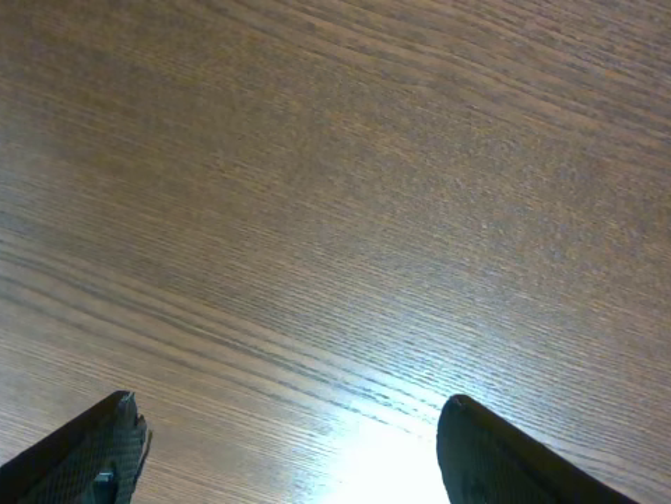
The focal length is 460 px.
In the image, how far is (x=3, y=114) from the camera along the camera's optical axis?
0.200 meters

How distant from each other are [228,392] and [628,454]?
0.221 m

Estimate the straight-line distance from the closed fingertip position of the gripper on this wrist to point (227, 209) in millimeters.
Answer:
142

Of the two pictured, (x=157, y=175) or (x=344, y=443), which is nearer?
(x=157, y=175)

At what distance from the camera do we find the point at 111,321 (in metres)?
0.227

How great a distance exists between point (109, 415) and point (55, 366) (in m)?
0.193

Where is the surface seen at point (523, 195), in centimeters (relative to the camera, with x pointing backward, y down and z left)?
(-22.7, -2.7, -8.9)

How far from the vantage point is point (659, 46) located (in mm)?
216

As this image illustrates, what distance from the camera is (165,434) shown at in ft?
0.802

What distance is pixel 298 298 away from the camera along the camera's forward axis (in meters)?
0.231

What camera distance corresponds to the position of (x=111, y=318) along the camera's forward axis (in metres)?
0.227

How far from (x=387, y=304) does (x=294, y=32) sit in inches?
5.39

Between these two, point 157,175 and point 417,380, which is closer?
point 157,175

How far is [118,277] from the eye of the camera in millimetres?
222

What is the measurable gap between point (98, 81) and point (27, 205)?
71 mm

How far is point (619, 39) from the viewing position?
21.3cm

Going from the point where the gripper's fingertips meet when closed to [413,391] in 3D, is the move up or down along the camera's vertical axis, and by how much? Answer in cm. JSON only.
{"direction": "down", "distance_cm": 4.0}

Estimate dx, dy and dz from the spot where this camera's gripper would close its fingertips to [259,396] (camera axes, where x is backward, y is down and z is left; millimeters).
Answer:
(-148, 44, 31)

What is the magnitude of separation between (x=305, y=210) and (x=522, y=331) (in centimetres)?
12.8

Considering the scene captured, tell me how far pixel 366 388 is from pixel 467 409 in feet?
0.543

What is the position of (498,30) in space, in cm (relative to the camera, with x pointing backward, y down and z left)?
(-20.9, -9.9, -7.2)

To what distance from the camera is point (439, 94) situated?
0.213 metres

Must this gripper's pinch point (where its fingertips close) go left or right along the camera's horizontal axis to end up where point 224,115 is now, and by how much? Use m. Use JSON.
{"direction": "left", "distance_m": 0.042}

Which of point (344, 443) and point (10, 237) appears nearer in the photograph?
point (10, 237)

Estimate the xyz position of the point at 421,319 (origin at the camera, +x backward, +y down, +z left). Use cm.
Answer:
(-23.8, 3.5, -4.3)
